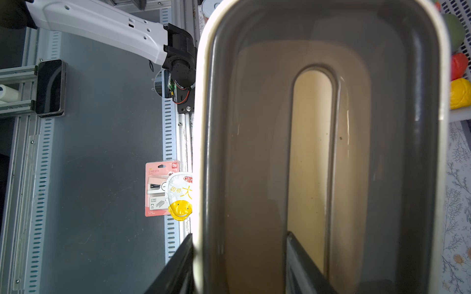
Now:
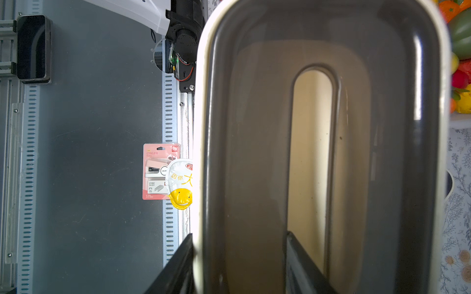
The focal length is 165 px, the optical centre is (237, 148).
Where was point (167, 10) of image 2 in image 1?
[165, 45]
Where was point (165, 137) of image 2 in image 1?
[165, 156]
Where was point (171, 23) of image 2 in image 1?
[168, 55]
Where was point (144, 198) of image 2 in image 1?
[146, 214]
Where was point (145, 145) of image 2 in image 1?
[147, 164]
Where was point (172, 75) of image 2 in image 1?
[171, 99]
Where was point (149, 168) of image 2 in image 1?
[151, 185]
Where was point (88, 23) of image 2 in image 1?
[98, 62]
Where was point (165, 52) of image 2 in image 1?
[164, 80]
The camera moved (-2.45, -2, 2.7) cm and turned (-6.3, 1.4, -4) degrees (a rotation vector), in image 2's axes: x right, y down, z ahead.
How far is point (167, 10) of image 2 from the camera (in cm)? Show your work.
Same point in image 1: (165, 45)
Lens distortion: small, but non-square pixels can throw off triangulation
Depth by eye ≈ 30.2 cm
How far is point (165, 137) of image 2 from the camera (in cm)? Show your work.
Same point in image 1: (165, 156)
Lens distortion: small
Without the rotation = (165, 156) rotated by (6.3, -1.4, 4) degrees = (160, 133)
Disparity in x = 160 - 165 = -5 px, too small to triangulate
Depth by eye ≈ 43.8 cm
